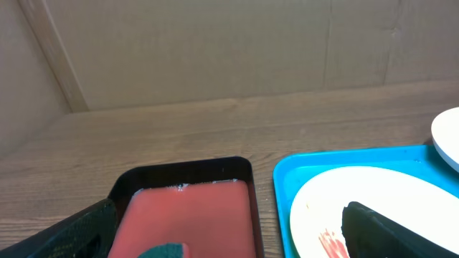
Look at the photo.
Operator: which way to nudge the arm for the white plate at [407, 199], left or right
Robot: Right
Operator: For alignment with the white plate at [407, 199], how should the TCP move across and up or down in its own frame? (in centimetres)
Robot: 21.1cm right, then 12.4cm down
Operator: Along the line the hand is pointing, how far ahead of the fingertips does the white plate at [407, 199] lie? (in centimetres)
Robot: Around 14.1cm
